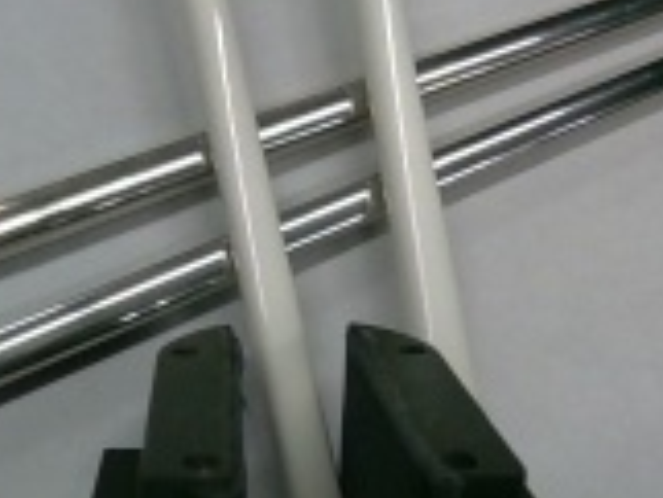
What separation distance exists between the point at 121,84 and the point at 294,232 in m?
0.031

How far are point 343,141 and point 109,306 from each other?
1.57 inches

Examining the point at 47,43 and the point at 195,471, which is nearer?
the point at 195,471

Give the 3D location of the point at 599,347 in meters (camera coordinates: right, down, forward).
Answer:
(0.036, 0.014, 0.126)

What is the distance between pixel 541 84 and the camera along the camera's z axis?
13.5cm

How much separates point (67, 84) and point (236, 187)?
0.027 metres

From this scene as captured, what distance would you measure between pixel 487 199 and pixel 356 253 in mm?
21

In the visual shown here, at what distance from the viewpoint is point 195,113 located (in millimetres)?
123

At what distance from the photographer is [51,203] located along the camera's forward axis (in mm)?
114

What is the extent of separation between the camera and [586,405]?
0.403ft

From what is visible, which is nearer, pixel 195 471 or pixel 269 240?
pixel 195 471

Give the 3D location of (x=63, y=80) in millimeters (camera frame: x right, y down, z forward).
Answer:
(-36, -23, 120)

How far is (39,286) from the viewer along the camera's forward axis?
111mm

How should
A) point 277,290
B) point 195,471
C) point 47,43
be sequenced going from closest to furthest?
point 195,471 → point 277,290 → point 47,43

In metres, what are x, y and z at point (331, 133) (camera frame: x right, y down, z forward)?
(-0.001, -0.016, 0.126)

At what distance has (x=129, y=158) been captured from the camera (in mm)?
118

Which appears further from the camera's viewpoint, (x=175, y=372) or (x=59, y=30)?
(x=59, y=30)

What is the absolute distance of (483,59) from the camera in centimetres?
13.3

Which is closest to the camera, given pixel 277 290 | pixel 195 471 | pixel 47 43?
pixel 195 471

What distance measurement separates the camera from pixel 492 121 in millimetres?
132

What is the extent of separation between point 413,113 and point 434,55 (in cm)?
1.3

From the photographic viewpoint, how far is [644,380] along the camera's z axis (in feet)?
0.413

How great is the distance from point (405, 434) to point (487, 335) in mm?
47
